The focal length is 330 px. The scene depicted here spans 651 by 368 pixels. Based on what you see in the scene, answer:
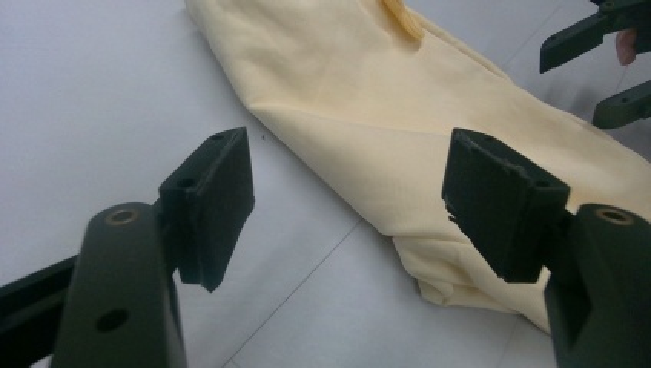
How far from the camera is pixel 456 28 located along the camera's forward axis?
0.307 meters

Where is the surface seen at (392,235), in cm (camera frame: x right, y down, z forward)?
(3.2, 2.5, 16.2)

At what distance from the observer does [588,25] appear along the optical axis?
0.714ft

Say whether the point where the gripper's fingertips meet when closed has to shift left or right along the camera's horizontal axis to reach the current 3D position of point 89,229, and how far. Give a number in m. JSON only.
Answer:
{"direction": "left", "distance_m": 0.055}

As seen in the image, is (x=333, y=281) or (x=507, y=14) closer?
(x=333, y=281)

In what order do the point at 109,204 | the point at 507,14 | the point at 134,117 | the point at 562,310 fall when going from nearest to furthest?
the point at 562,310, the point at 109,204, the point at 134,117, the point at 507,14

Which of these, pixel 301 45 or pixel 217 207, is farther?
pixel 301 45

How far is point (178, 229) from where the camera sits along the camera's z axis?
78mm

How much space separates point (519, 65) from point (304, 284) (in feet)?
0.922

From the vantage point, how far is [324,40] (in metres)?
0.192

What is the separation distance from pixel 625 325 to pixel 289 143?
15.0 cm

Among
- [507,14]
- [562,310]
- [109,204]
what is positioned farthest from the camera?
[507,14]

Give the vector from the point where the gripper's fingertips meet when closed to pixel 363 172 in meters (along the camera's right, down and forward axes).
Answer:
(0.014, -0.001, 0.063)

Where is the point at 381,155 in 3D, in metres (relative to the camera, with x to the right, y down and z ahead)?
(0.029, -0.015, 0.174)

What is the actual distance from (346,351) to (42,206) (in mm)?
148

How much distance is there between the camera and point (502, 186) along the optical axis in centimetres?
8.5

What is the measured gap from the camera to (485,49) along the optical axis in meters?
0.300

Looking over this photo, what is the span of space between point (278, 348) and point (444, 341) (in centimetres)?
7.8

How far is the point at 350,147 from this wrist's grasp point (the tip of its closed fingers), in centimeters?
6.7

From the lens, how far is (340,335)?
0.147 meters

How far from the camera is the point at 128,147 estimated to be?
16.9 centimetres

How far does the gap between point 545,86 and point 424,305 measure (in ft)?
0.794

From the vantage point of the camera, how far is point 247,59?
0.180 m

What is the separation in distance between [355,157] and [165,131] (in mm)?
103

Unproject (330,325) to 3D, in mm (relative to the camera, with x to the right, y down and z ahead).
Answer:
(2, 63, 148)

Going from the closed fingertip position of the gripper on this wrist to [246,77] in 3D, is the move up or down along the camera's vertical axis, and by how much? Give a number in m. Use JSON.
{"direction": "up", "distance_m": 0.053}

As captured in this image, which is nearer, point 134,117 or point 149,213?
point 149,213
